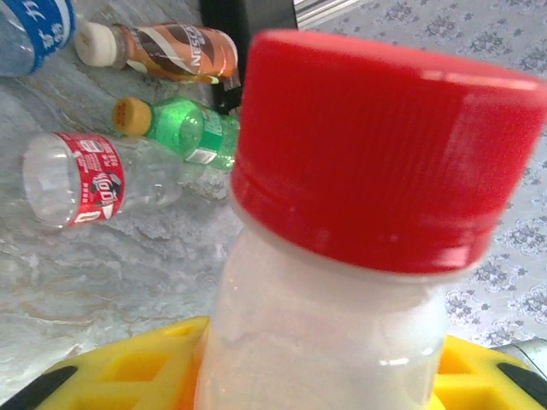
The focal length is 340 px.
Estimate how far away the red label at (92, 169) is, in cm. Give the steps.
Physical size ≈ 5.6 cm
Edge pixels: (87, 134), (100, 219)
Size in the image = √((100 - 87)² + (219 - 134)²) = 86 px
Distance from the camera = focal length · physical size / size in the image = 340 · 5.6 / 86 = 22.1 cm
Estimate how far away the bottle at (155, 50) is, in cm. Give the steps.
Physical size ≈ 4.7 cm
Edge pixels: (152, 75), (160, 23)
Size in the image = √((160 - 152)² + (75 - 23)²) = 53 px
Distance from the camera = focal length · physical size / size in the image = 340 · 4.7 / 53 = 30.2 cm
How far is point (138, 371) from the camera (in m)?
0.07
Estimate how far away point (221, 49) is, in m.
0.36
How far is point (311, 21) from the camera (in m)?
0.73
